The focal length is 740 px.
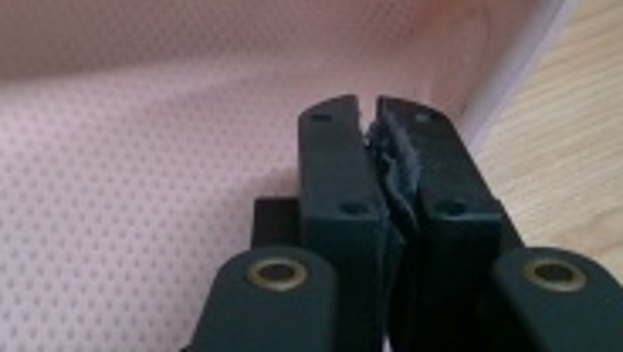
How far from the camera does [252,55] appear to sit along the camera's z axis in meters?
0.14

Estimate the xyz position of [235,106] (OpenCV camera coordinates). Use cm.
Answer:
(-1.4, -1.3, 13.6)

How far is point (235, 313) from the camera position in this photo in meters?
0.07

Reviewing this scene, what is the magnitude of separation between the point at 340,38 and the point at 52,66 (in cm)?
5.8

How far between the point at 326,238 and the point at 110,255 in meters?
0.04

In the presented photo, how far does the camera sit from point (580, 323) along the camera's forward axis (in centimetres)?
6.7

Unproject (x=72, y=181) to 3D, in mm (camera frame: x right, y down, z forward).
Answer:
(-38, 1, 115)

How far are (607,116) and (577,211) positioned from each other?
26 mm

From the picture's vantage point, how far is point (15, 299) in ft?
0.34

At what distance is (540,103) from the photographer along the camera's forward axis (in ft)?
0.54

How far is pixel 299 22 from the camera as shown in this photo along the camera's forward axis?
0.15 metres

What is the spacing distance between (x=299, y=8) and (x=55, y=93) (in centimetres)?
5.2

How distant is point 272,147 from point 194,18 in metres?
0.03

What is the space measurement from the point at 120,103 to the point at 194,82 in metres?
0.01

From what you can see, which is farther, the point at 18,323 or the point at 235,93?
the point at 235,93

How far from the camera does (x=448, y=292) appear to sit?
0.270ft

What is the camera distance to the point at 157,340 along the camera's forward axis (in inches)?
4.23

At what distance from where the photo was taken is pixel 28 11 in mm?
122

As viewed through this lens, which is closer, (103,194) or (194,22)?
(103,194)

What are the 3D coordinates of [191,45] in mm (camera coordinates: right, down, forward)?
(-23, -25, 137)

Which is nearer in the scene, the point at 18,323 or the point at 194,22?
the point at 18,323
